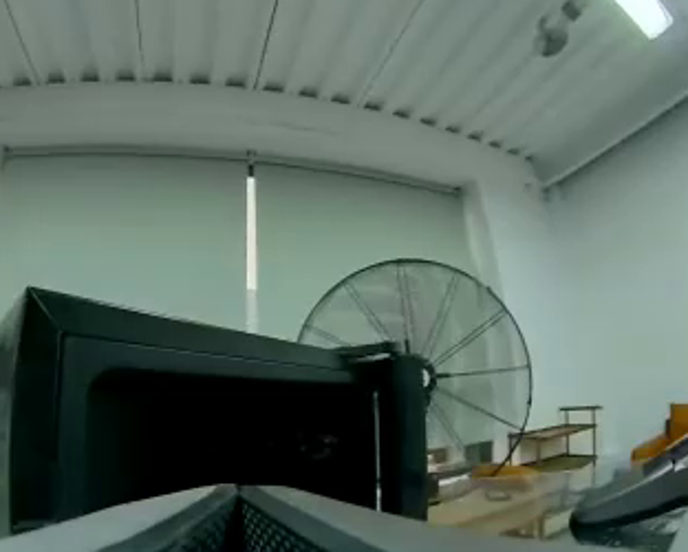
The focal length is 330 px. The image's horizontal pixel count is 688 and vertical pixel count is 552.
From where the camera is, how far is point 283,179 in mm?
2231

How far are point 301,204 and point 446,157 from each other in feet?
3.941

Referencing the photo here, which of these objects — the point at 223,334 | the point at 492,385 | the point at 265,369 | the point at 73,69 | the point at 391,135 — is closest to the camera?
the point at 223,334

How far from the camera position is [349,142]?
231.2 centimetres

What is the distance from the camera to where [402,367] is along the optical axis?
38.4 centimetres

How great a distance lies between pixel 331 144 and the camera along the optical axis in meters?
2.293

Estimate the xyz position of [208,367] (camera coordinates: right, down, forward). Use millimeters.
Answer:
(-82, 57, 189)

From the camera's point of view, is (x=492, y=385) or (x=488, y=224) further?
(x=488, y=224)

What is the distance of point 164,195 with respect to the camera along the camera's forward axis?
6.054 ft

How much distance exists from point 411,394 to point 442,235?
2.423 metres

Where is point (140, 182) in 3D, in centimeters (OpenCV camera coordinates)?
(-122.9, -63.7, 180.4)

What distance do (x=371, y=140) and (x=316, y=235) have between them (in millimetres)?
774

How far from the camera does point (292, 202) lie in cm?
219.9

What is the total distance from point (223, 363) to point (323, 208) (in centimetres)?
214.1

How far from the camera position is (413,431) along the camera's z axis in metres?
0.364

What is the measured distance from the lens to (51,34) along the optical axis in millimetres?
1199

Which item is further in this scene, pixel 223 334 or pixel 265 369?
pixel 265 369

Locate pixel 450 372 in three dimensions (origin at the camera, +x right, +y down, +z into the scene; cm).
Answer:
(35.2, 29.6, 107.7)

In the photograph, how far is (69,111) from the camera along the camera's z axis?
58.22 inches

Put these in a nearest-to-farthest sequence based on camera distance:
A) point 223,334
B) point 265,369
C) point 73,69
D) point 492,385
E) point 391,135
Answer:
point 223,334 < point 265,369 < point 492,385 < point 73,69 < point 391,135

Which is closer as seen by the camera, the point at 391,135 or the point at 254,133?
the point at 254,133

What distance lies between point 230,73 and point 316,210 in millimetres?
1041

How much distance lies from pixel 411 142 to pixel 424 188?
41.1cm
